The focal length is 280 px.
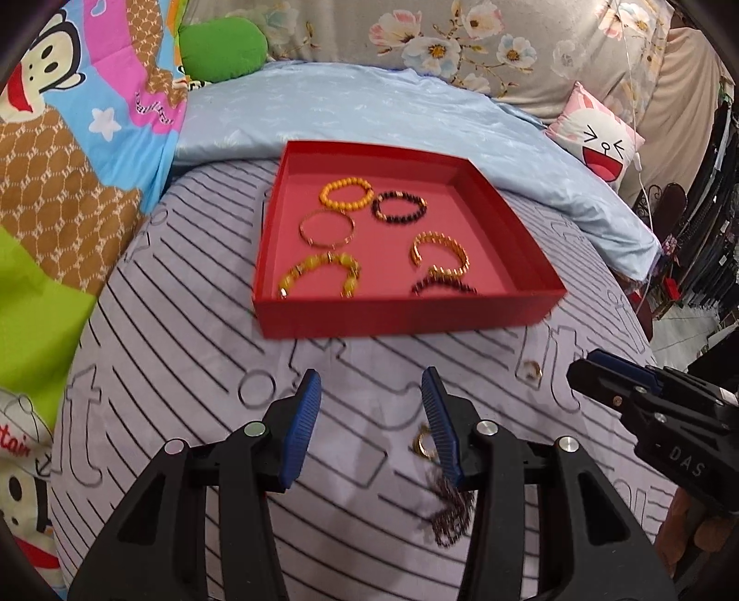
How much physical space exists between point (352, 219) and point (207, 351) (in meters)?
0.184

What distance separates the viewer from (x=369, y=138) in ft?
1.145

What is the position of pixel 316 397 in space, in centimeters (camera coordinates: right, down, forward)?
(-2.2, 4.0, 11.2)

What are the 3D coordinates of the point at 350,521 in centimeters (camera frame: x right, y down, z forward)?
(-1.1, 12.7, 12.7)

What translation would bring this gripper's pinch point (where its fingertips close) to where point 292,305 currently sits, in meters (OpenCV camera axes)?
(-0.043, -0.032, 0.027)

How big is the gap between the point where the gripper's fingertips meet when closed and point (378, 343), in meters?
0.072

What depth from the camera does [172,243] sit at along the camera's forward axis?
0.744 feet

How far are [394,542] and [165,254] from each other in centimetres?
29.4

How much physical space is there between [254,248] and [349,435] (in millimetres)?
178

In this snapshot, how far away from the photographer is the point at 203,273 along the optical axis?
213 mm

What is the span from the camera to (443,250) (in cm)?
27.6

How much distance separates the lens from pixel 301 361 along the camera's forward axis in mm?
184

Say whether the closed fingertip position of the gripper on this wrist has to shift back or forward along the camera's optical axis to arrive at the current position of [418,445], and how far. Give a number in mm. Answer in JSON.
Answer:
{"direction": "forward", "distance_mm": 31}

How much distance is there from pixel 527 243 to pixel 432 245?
0.098m

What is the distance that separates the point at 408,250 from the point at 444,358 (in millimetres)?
113

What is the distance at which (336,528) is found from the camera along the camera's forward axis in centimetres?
12.3

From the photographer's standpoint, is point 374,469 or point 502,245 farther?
point 502,245

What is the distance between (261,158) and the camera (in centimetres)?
33.5

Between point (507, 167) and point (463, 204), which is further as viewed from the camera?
point (507, 167)

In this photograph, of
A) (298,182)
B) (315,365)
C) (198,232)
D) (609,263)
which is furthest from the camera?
(609,263)

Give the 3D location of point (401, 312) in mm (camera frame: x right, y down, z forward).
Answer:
(20, 8, 180)

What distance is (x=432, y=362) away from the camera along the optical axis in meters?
0.199

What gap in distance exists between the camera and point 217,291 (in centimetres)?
20.6

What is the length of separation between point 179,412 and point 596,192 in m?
0.901

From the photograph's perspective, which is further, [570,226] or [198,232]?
[570,226]

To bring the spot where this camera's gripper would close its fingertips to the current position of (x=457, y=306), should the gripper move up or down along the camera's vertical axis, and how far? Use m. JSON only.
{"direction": "up", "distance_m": 0.031}

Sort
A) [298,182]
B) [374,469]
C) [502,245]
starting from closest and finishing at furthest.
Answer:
[374,469] → [502,245] → [298,182]
